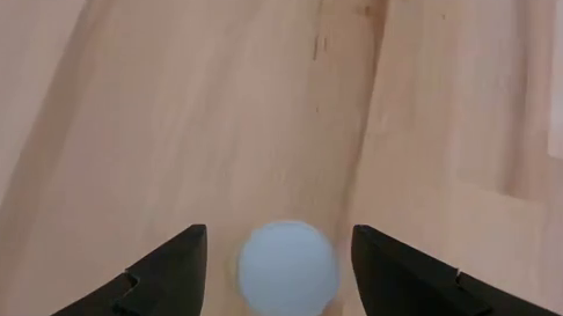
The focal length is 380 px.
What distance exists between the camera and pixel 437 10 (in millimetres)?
207

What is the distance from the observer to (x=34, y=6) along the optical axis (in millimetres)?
163

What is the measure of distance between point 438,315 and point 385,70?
14.3 centimetres

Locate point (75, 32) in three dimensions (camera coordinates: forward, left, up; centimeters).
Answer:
(16.4, 9.2, 5.6)

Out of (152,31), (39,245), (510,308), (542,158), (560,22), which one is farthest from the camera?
(560,22)

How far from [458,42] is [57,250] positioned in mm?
212

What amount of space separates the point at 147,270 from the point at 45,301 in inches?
3.67

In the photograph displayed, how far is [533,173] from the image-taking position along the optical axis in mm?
192

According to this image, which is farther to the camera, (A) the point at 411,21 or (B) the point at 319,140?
(A) the point at 411,21

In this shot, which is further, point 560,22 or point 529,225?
point 560,22

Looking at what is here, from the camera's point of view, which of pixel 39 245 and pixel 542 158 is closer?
pixel 39 245

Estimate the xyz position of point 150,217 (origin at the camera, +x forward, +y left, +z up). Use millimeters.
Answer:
(150, 54, -24)

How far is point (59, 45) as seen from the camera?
161 millimetres

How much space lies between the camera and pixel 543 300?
0.576 ft

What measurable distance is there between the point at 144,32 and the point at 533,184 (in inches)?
7.79

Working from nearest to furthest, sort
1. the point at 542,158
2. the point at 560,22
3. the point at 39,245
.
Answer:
the point at 39,245, the point at 542,158, the point at 560,22

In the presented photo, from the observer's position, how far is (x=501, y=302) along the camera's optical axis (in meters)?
0.065

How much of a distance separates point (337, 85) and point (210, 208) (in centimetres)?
8.4

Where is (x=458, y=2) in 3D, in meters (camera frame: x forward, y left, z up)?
(0.211, -0.093, 0.082)

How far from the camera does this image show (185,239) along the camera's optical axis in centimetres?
9.1

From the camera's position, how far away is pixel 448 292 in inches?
2.69

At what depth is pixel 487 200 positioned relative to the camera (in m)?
0.183

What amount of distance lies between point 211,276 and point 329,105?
0.093 meters
